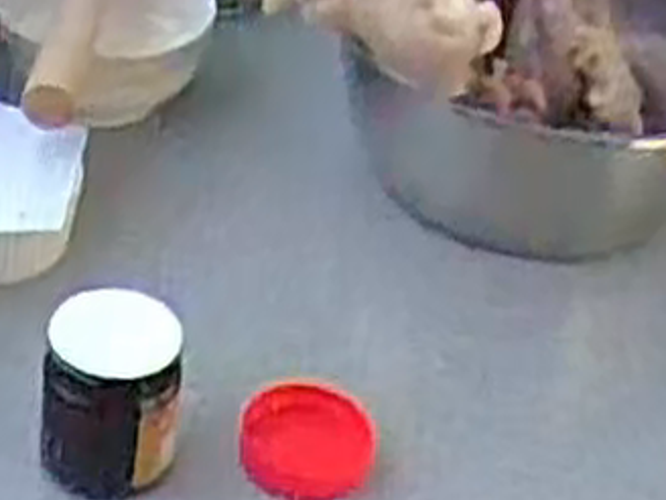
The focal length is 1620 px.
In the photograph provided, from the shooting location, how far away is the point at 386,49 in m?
0.80

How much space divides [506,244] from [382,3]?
154 millimetres

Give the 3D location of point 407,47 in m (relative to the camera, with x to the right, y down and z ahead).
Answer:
(0.036, -0.098, 0.789)

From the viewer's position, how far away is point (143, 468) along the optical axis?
0.71m

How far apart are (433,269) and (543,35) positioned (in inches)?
5.08

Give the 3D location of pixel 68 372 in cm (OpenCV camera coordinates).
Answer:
(-10.8, 5.0, 65.7)

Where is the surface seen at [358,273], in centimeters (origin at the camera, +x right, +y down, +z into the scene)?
(1.2, 1.2, 81.1)

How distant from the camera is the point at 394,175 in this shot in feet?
2.73

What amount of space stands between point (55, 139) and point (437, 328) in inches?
8.25

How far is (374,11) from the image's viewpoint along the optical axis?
77.9 cm

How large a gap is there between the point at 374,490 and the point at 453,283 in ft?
0.45

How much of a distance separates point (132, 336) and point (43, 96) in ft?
0.52

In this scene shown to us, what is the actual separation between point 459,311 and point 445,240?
0.144ft

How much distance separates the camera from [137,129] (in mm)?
897

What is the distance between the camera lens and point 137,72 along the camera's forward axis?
0.87 metres

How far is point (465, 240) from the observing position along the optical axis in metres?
0.85

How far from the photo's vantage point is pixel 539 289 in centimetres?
84.9

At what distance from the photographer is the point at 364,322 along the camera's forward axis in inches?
30.88
